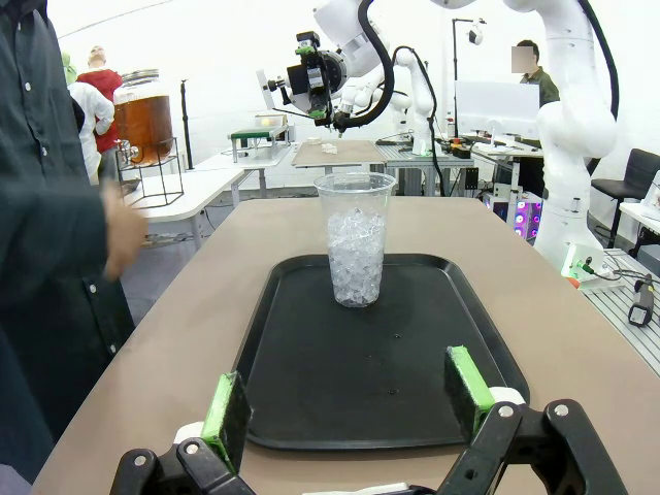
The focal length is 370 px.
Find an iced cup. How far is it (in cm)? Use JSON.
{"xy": [354, 198], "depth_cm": 37.4}
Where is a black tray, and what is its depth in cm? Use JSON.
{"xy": [340, 378], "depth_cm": 33.4}
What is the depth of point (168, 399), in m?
0.307
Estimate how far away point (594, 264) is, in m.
0.710
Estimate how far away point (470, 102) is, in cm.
223.7
